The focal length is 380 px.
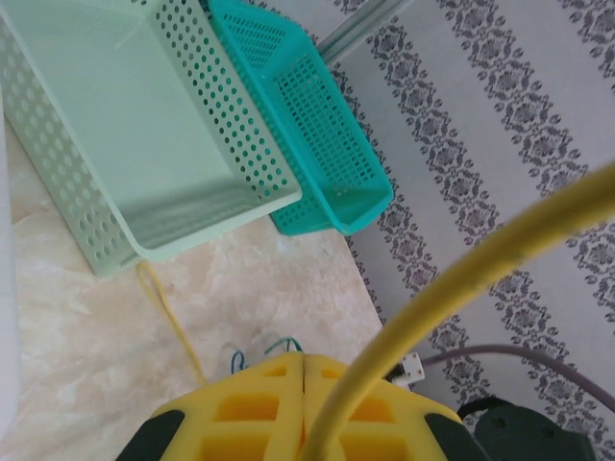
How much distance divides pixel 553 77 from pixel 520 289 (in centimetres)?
32.8

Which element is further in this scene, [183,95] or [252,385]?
[183,95]

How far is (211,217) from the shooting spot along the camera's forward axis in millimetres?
450

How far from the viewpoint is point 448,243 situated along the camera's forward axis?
664 millimetres

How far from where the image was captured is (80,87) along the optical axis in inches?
15.22

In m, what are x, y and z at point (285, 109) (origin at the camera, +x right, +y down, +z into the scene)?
(-0.028, -0.232, 0.703)

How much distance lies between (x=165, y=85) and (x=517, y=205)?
0.55m

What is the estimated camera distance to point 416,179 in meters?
0.69

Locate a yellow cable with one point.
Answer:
(453, 293)

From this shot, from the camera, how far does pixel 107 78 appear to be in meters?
0.42

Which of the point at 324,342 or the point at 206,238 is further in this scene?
the point at 324,342

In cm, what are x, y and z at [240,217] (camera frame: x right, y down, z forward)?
(-5.9, -1.6, 37.1)

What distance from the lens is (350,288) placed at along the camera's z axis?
634 millimetres

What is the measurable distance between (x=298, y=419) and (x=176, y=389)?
316 mm

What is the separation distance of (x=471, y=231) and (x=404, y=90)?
0.28 meters

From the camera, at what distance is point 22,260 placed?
28.7 centimetres

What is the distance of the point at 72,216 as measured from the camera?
0.31 meters

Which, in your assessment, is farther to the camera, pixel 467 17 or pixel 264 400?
pixel 467 17
